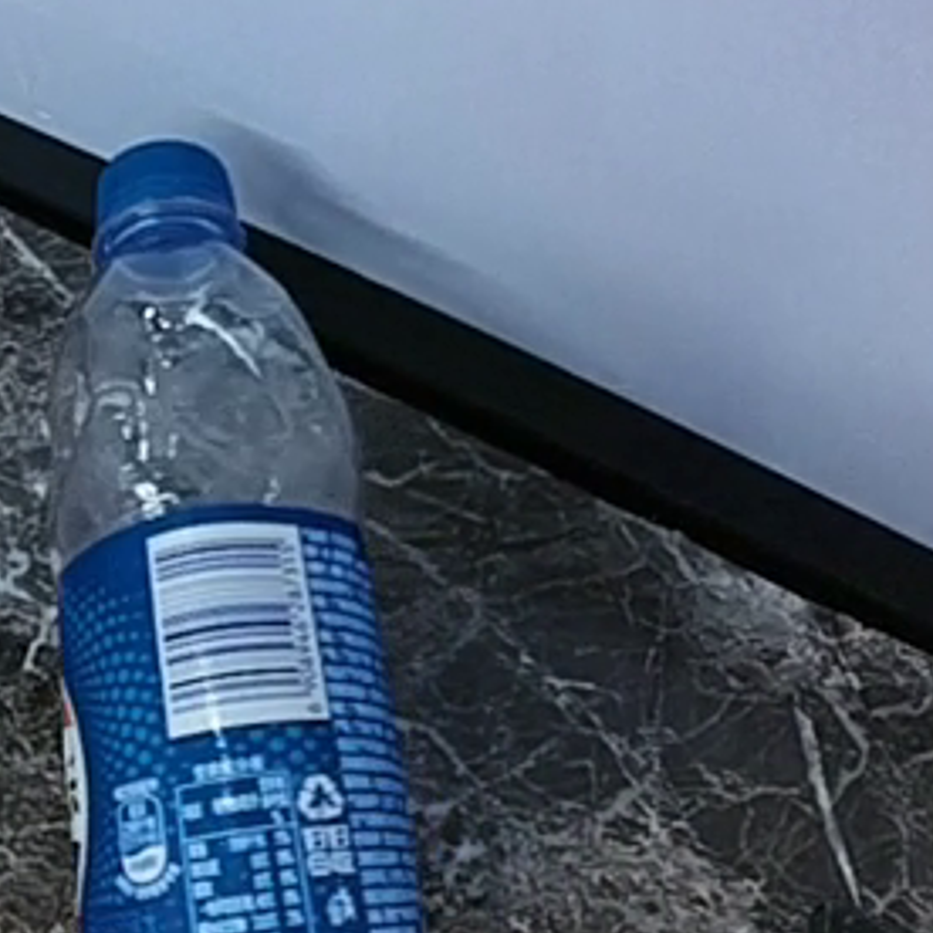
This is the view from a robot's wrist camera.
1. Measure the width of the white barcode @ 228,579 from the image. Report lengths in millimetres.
25
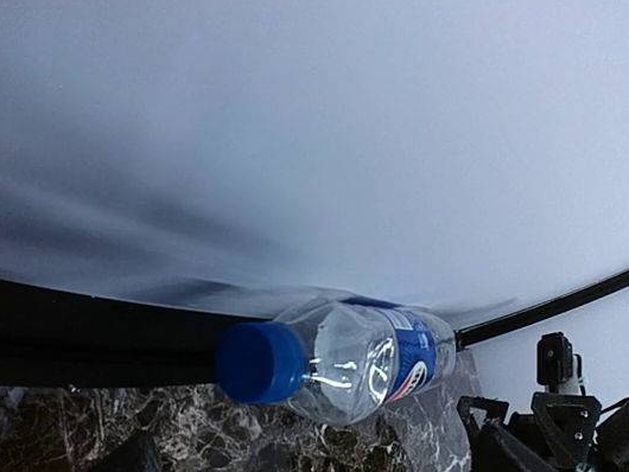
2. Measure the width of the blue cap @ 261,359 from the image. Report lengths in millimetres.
34
